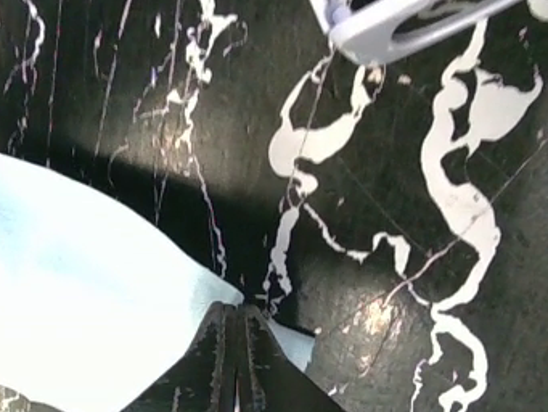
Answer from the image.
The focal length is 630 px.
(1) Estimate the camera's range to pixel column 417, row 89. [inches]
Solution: Measured from the camera, pixel column 417, row 89 is 6.4 inches away.
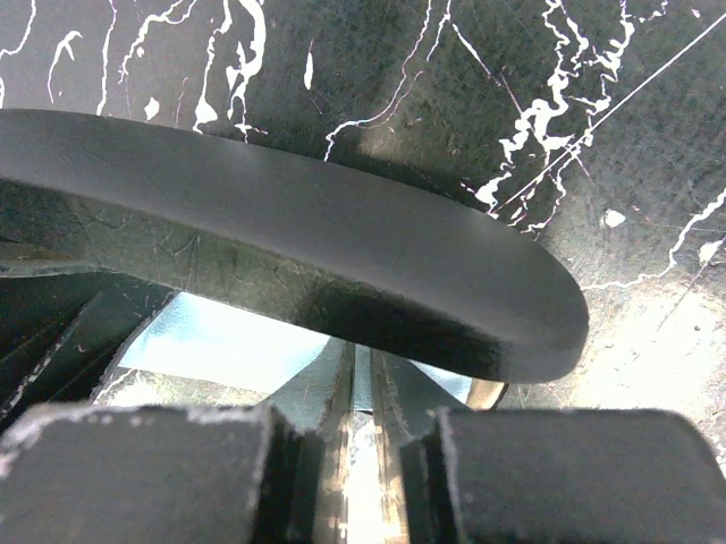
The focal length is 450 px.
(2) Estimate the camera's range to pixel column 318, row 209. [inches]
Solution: Measured from the camera, pixel column 318, row 209 is 3.4 inches away.
